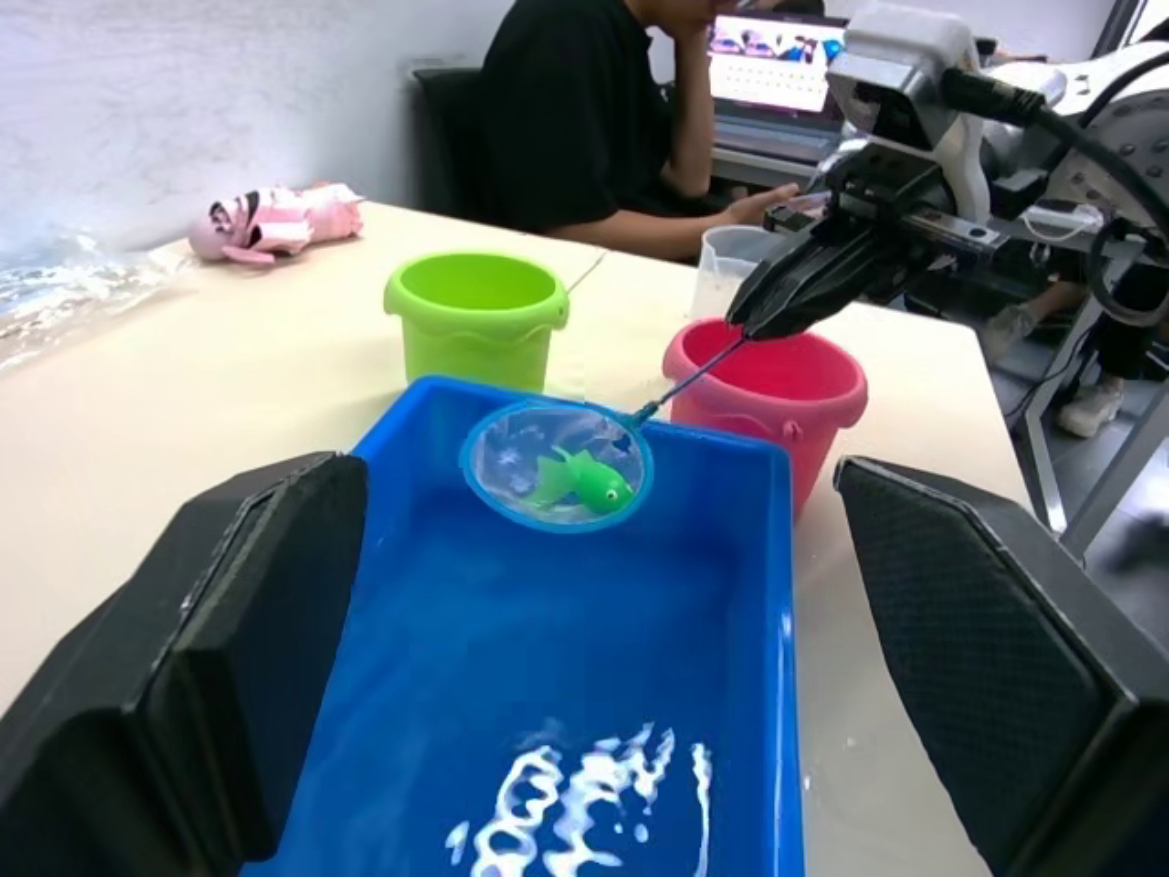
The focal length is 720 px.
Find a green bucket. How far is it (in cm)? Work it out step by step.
Position in the image: (481, 315)
Edges: (386, 311), (561, 327)
Size in the image = √((561 - 386)² + (327 - 311)²) = 176 px
Real size ≈ 10.6 cm
Depth = focal length · real size / size in the image = 720 · 10.6 / 176 = 43.4 cm
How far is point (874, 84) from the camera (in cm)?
26.6
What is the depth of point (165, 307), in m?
0.600
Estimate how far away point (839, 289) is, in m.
0.317
